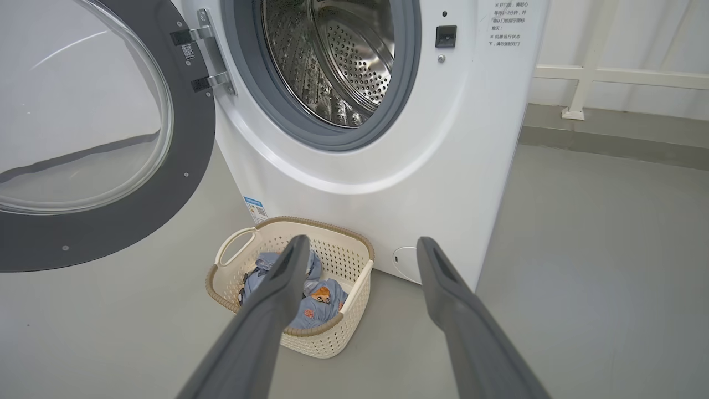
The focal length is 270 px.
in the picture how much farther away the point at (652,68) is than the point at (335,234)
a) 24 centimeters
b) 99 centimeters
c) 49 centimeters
a
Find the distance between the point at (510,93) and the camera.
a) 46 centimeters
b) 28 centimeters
b
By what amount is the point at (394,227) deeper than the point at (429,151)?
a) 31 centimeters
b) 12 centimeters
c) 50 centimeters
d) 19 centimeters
b
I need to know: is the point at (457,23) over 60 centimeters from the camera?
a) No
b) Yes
a
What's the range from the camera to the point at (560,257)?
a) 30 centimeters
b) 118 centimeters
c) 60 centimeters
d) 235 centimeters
c
